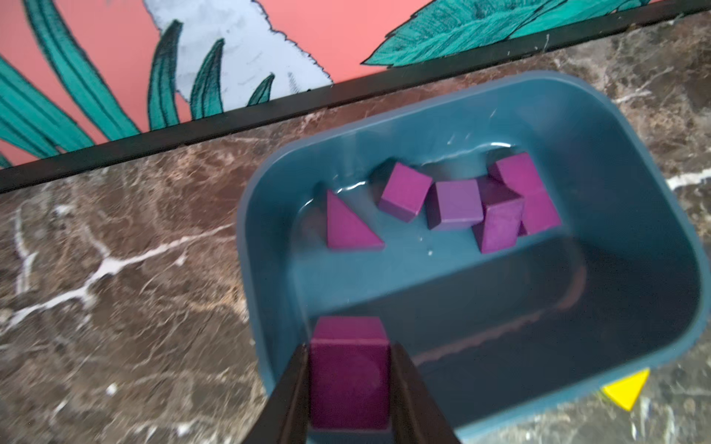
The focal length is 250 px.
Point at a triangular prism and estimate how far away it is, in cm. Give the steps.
Location: (347, 226)
Edges: (327, 246), (358, 216)
Apparent size = √((358 − 327)² + (246 − 216)²) = 43 px
True size ≈ 2.9 cm
Distance = focal length × true size ÷ apparent size = 250 × 2.9 ÷ 43 = 16.9 cm
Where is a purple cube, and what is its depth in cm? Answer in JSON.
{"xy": [347, 372], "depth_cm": 8.3}
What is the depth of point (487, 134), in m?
0.208
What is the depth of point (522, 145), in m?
0.211
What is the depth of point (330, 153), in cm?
16.6
